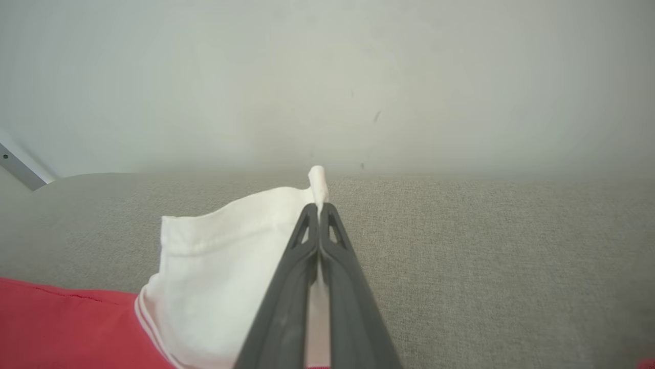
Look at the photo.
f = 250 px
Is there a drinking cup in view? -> No, there is no drinking cup in view.
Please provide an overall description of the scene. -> A dark gripper, its fingertips together, appears to hold the top of a piece of white fabric above a grey, textured surface. Red material is visible at the lower left, with a small patch of red at the lower right edge. A plain, pale wall fills the background.
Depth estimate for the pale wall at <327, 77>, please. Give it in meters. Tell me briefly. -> About 0.336 metres from the camera.
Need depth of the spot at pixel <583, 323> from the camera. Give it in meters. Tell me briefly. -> Somewhere near 0.134 metres.
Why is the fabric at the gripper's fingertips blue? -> The fabric at the gripper's fingertips is white rather than blue.
